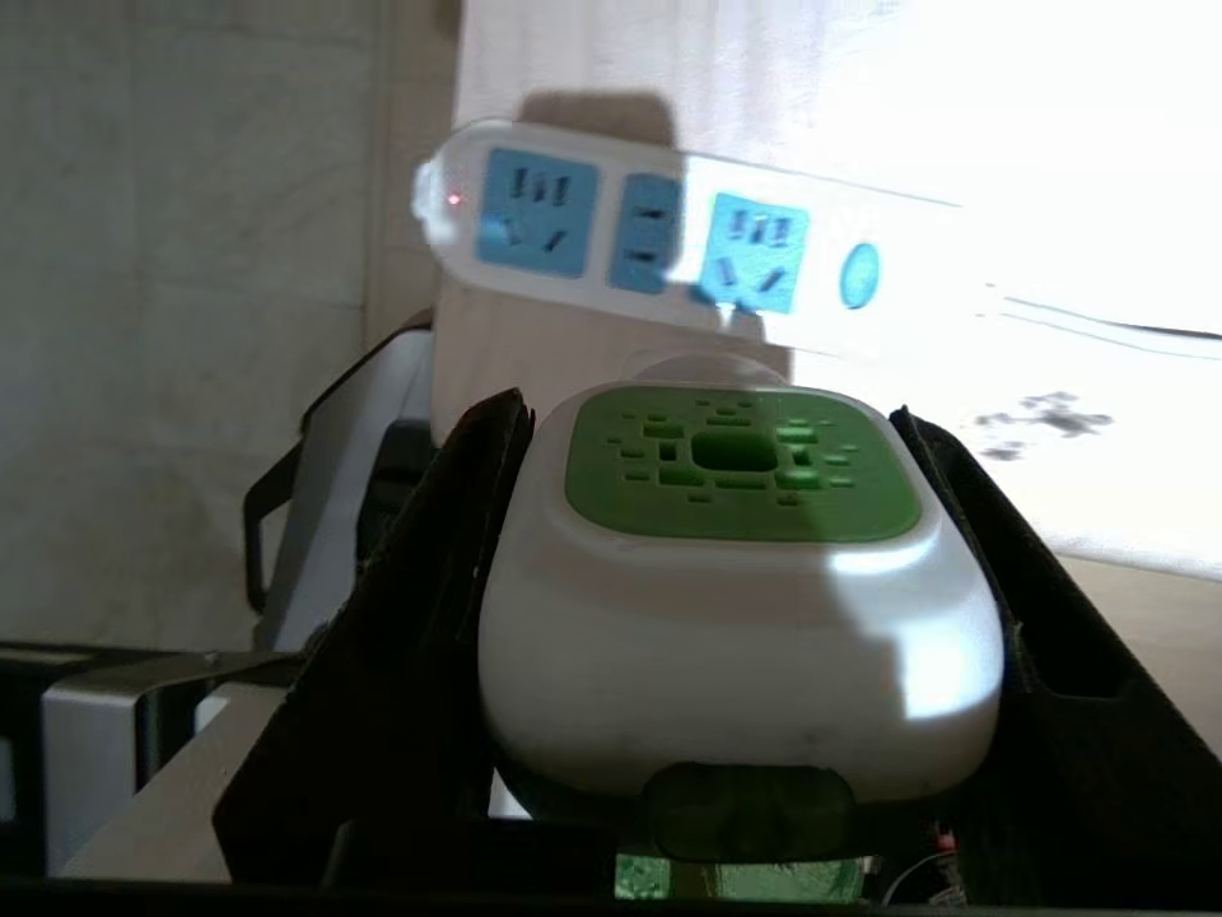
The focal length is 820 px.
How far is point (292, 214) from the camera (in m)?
1.135
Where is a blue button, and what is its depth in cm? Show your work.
Pixel: (857, 284)
Edges: (859, 245), (859, 307)
Apparent size = 307 − 245 = 62 px
Physical size ≈ 1.9 cm
Depth = focal length × physical size ÷ apparent size = 820 × 1.9 ÷ 62 = 25.1 cm
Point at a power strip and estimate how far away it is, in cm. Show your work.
Pixel: (637, 231)
Edges: (687, 326), (718, 159)
Apparent size = √((718 − 687)² + (326 − 159)²) = 170 px
Physical size ≈ 5.0 cm
Depth = focal length × physical size ÷ apparent size = 820 × 5.0 ÷ 170 = 24.1 cm
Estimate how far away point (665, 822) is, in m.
0.069
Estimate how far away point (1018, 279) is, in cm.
28.1
